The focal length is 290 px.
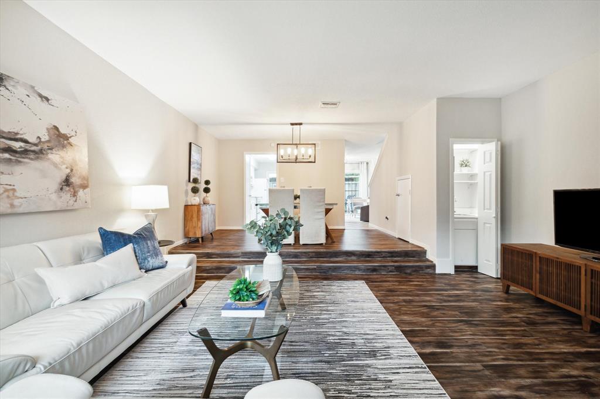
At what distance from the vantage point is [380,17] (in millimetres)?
2463

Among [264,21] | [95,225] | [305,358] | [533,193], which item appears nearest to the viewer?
[305,358]

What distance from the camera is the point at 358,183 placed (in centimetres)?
1296

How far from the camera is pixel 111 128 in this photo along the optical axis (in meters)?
3.35

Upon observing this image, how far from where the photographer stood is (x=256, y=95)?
14.4 feet

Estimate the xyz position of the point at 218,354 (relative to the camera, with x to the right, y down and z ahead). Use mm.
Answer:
(-504, 963, 1819)

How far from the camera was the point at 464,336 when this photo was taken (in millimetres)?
2527

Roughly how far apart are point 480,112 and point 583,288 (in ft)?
9.61

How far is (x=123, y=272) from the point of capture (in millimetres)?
2461

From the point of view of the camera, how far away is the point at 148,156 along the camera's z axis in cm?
423

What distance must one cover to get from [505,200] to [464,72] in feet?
6.84

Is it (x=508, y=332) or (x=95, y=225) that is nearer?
(x=508, y=332)

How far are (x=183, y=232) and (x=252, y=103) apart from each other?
9.07ft

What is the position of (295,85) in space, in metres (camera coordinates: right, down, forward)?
(-0.07, -1.55, 3.99)

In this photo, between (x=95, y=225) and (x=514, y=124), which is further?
(x=514, y=124)

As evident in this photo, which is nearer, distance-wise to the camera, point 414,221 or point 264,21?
point 264,21

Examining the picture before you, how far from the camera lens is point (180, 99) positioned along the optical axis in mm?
4629

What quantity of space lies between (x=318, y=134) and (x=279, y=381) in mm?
6498

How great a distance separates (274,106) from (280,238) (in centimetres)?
302

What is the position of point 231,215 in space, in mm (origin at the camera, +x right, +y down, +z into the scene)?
(-1856, 422, 7961)

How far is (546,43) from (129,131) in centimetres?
473

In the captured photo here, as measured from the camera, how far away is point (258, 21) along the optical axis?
252 centimetres

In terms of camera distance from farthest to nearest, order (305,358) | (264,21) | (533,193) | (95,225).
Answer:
(533,193) > (95,225) > (264,21) > (305,358)
